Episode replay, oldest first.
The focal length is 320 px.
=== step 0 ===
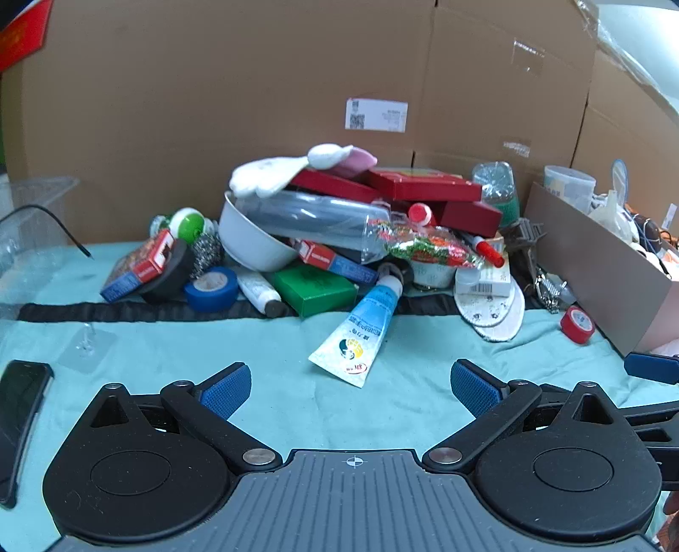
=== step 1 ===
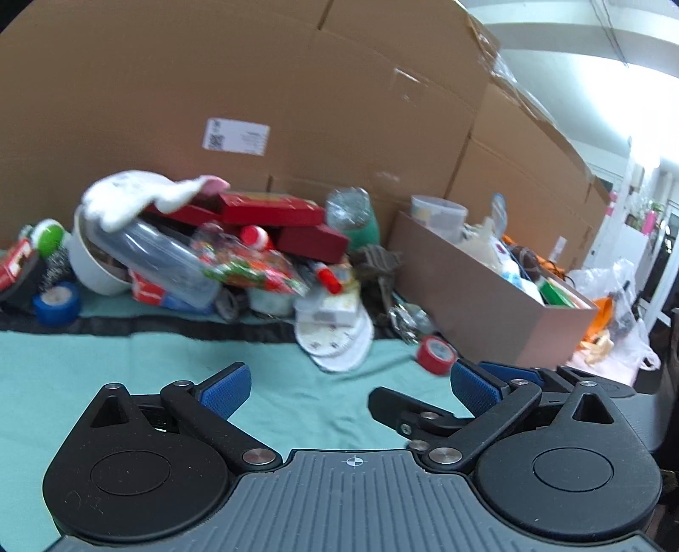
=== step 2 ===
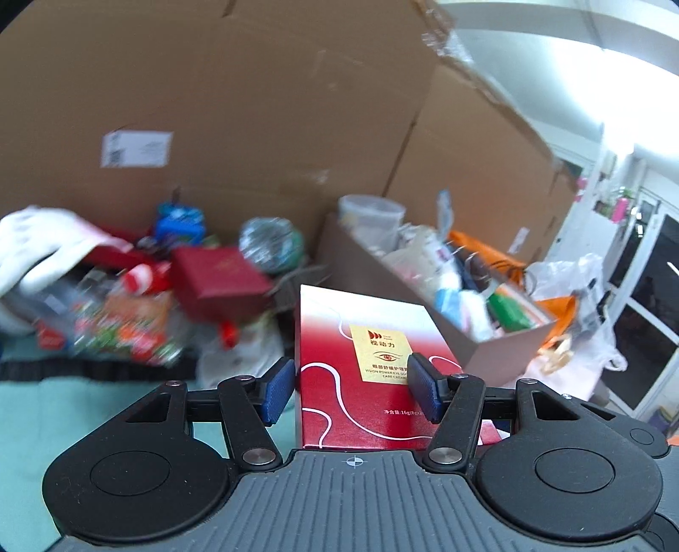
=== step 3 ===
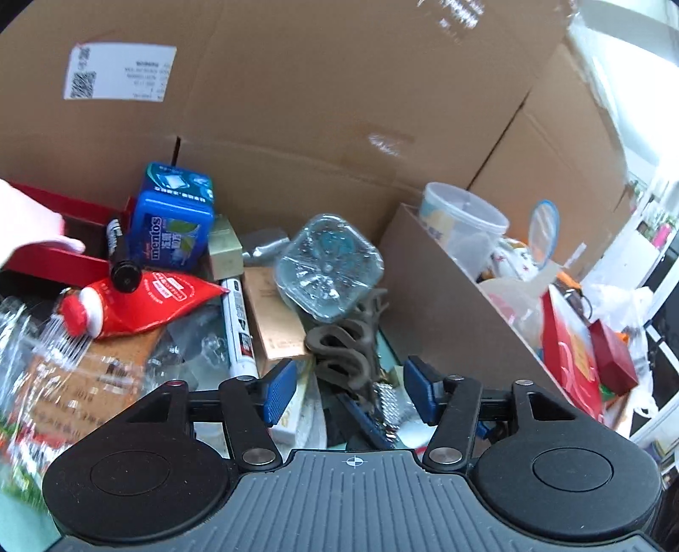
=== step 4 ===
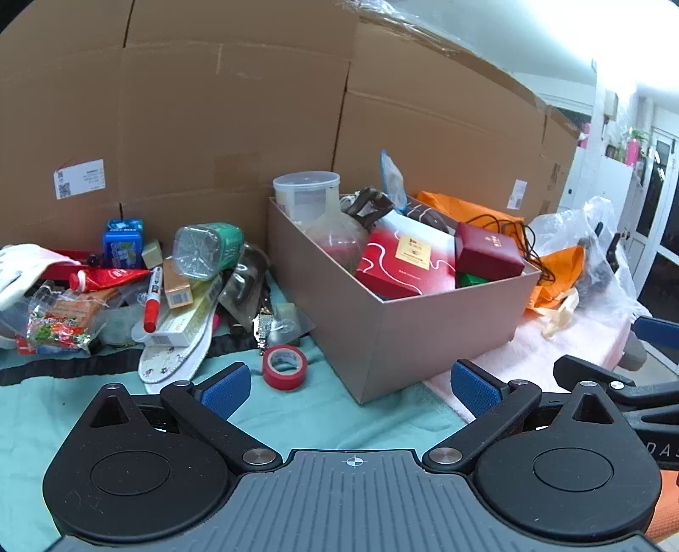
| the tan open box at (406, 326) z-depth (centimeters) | 27 |
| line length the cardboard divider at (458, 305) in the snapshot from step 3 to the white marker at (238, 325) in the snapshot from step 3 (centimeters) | 17 |
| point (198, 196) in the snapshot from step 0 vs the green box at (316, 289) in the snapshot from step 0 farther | point (198, 196) in the snapshot from step 0 |
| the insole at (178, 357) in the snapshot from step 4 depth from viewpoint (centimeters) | 29 |
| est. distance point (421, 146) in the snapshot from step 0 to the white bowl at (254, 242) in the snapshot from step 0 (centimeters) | 26 |
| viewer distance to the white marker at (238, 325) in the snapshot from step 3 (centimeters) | 18 |
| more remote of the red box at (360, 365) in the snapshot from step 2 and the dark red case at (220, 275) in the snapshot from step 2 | dark red case |
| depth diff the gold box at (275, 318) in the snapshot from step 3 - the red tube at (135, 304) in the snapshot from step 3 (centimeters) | 6 |
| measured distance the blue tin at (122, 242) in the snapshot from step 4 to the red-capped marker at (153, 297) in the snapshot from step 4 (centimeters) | 10 |
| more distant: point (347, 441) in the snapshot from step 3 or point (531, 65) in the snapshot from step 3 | point (531, 65) in the snapshot from step 3 |
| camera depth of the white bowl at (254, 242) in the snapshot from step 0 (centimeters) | 30 |
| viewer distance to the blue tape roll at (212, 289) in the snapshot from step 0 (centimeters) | 29 |
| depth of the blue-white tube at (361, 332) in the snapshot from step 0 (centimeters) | 27 |
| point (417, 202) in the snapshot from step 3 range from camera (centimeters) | 35 |
